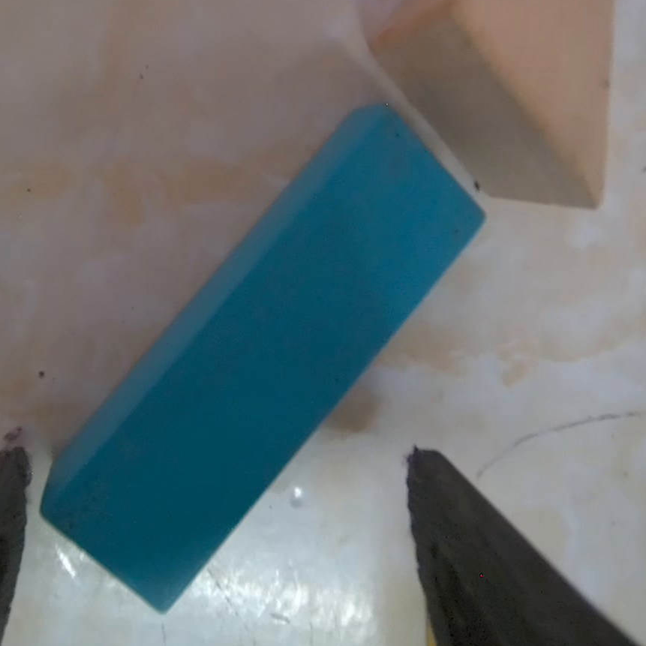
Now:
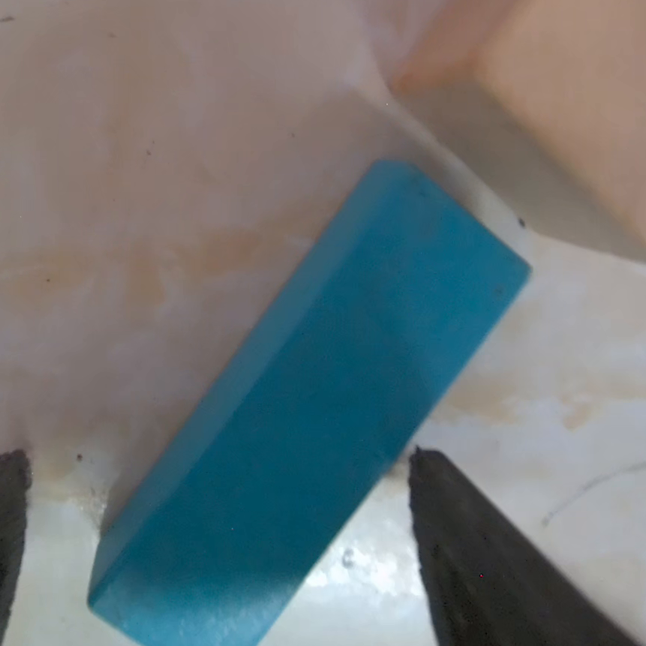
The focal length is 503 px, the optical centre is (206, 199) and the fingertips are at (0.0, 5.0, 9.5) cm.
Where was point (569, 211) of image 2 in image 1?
[522, 159]
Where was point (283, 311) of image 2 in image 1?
[257, 239]
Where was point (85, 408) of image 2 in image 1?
[53, 325]
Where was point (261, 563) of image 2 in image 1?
[210, 491]
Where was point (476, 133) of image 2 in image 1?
[446, 83]
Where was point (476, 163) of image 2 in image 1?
[441, 123]
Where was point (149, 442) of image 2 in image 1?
[113, 364]
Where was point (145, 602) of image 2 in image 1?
[96, 523]
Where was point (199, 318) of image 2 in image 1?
[175, 244]
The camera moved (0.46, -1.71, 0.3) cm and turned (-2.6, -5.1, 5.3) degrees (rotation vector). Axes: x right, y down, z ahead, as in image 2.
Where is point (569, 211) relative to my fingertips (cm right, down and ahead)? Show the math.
Same point in image 1: (522, 159)
Lens distortion: small
Without the rotation = (522, 159) rotated by (2.6, 5.1, -5.3) degrees = (584, 99)
Disparity in y = 99 - 211 = -112 px
Pixels from centre = 99 - 199 = -100 px
Depth = (focal length · move down - pixels from centre · move ahead) / disparity = (503 · (-1.71) - (-100) · 0.3) / (-112) = (-860.13 - (-30)) / (-112) = -830.13 / (-112) = 7.4 cm
Right of the camera = (x - centre x) · depth / focal length = (569 - 206) · 7.4 / 503 = 5.3 cm
Down from the camera = (y - centre y) · depth / focal length = (211 - 199) · 7.4 / 503 = 0.2 cm
From the fingertips = (right, down, depth) - fingertips = (5.3, 0.2, 7.4) - (0.0, 5.0, 9.5) = (5.3, -4.8, -2.1) cm
Between the fingers? no
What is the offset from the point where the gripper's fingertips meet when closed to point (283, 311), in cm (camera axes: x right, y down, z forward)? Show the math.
Same point in image 1: (257, 239)
Lens distortion: small
Without the rotation = (257, 239) rotated by (2.6, 5.1, -5.3) degrees = (305, 209)
Disparity in y = 209 - 311 = -102 px
Pixels from centre = 209 - 199 = 10 px
Depth = (focal length · move down - pixels from centre · move ahead) / disparity = (503 · (-1.71) - 10 · 0.3) / (-102) = (-860.13 - 3) / (-102) = -863.13 / (-102) = 8.5 cm
Right of the camera = (x - centre x) · depth / focal length = (283 - 206) · 8.5 / 503 = 1.3 cm
Down from the camera = (y - centre y) · depth / focal length = (311 - 199) · 8.5 / 503 = 1.9 cm
From the fingertips = (right, down, depth) - fingertips = (1.3, 1.9, 8.5) - (0.0, 5.0, 9.5) = (1.3, -3.1, -1.0) cm
Between the fingers? no
